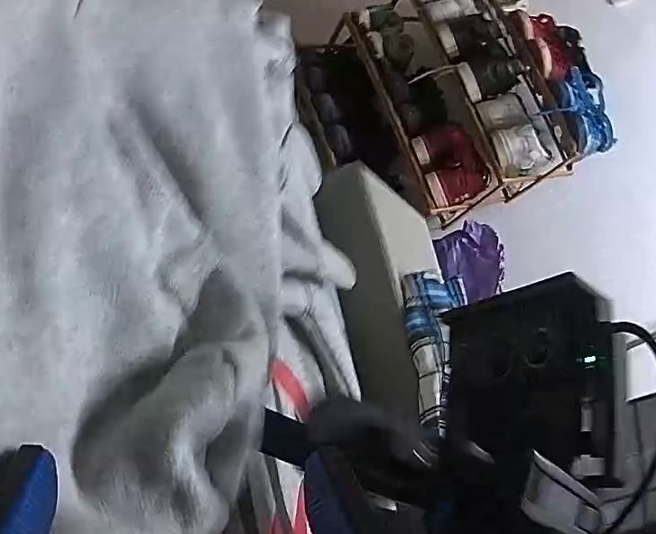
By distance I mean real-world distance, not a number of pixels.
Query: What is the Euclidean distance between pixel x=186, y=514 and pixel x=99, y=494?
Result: ~28 millimeters
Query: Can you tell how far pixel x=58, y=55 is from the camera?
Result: ~141 millimeters
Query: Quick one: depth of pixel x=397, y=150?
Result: ~1449 millimeters
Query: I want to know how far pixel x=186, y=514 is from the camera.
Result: ~144 millimeters
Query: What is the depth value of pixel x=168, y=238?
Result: ~184 millimeters
